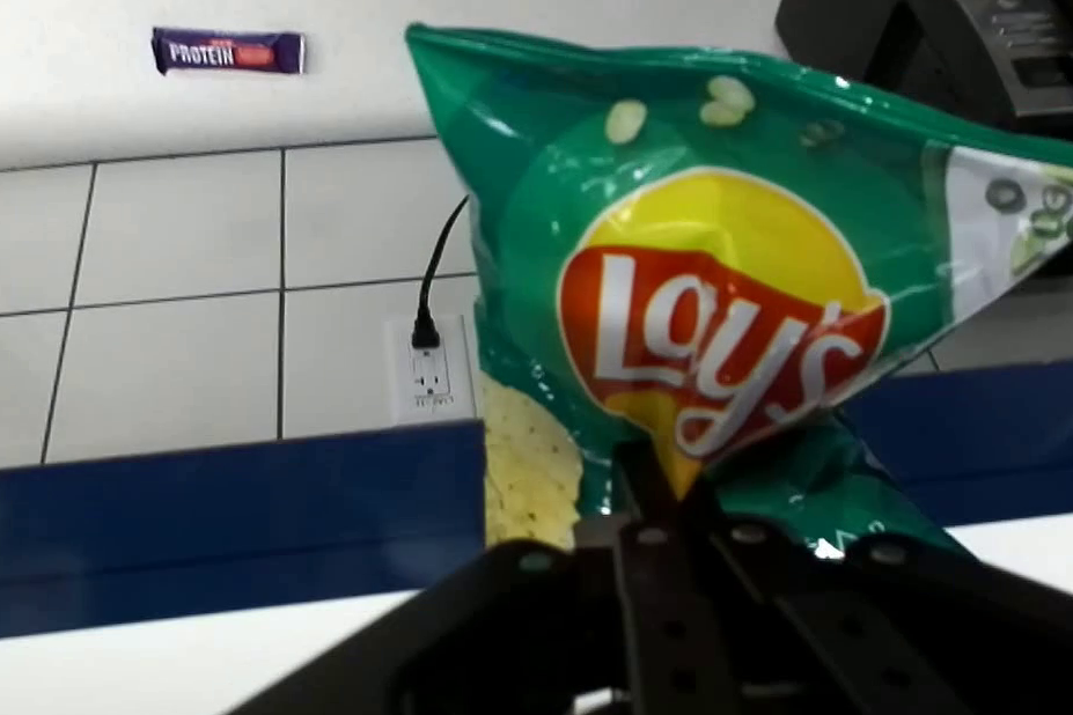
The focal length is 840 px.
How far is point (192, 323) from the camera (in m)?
0.830
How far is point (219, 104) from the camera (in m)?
0.885
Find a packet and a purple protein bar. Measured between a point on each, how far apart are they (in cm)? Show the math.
Packet: pixel (794, 175), depth ≈ 13.6 cm
Purple protein bar: pixel (229, 53), depth ≈ 83.3 cm
Difference in the image plane ≈ 44.2 cm
Depth difference = 83.3 - 13.6 = 69.7 cm
Distance = √(difference in the image plane² + depth difference²) = √(44.2² + 69.7²) = 82.5 cm
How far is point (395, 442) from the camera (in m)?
0.352
